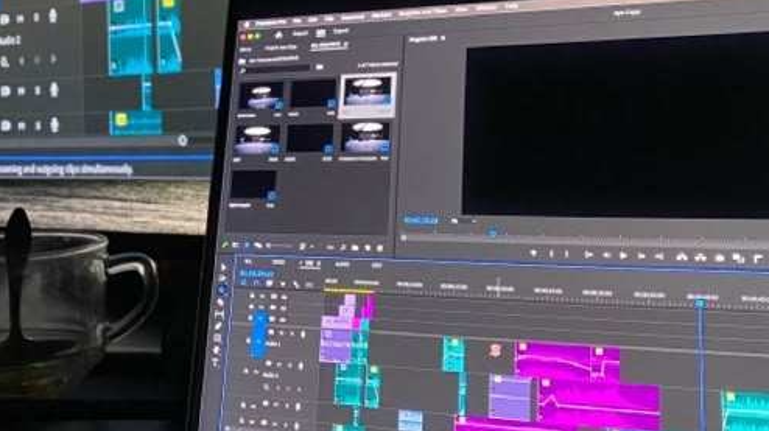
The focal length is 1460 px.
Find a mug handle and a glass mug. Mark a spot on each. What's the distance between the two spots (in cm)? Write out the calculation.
Mug handle: pixel (145, 296), depth: about 80.3 cm
Glass mug: pixel (47, 307), depth: about 74.2 cm
Difference in the image plane: about 4.5 cm
Depth difference = 80.3 - 74.2 = 6.1 cm
Distance = sqrt(difference in the image plane^2 + depth difference^2) = sqrt(4.5^2 + 6.1^2) = 7.6 cm
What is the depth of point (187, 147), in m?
0.828
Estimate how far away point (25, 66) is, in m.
0.919
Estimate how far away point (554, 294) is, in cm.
44.2
